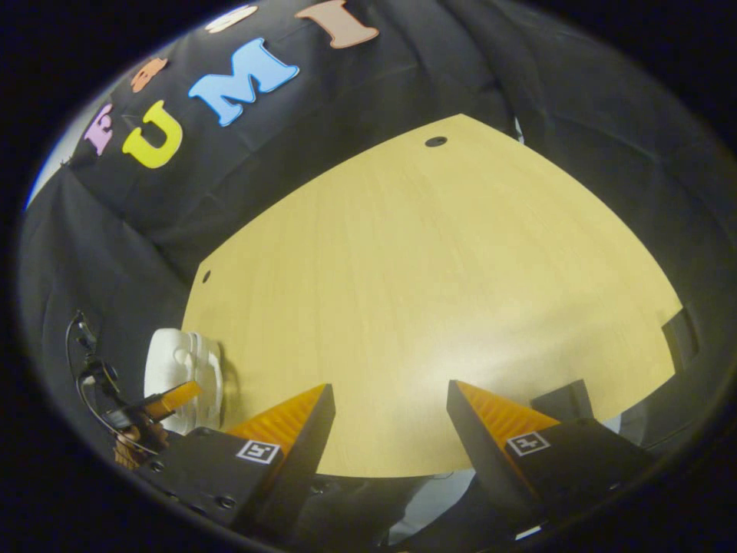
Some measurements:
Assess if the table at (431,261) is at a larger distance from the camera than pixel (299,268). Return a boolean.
false
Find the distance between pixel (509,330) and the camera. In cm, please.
22.1 cm or so.
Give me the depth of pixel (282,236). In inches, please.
Maybe 22.3 in.
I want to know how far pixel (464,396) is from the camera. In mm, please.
116 mm.
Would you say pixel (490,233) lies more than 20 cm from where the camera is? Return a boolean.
true
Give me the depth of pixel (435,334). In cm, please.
The depth is 26.5 cm.
